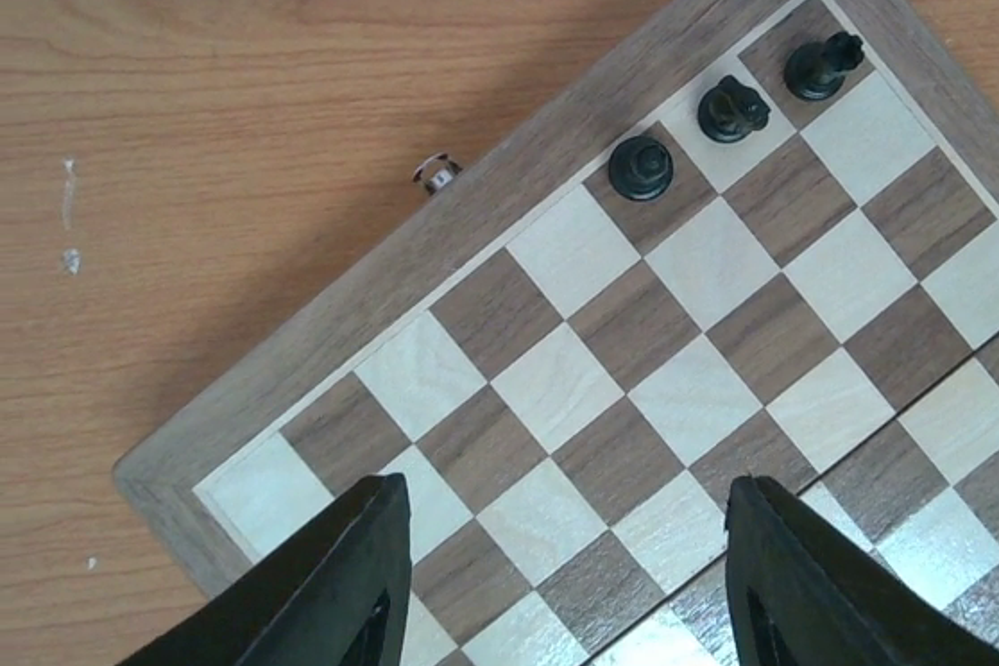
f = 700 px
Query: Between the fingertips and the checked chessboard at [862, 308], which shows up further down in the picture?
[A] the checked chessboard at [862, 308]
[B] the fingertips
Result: B
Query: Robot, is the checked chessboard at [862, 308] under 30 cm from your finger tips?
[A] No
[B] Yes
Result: B
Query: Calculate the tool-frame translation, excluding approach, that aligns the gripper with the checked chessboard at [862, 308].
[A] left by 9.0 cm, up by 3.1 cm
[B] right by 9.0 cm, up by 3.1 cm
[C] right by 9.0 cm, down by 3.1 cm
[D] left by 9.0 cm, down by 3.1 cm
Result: C
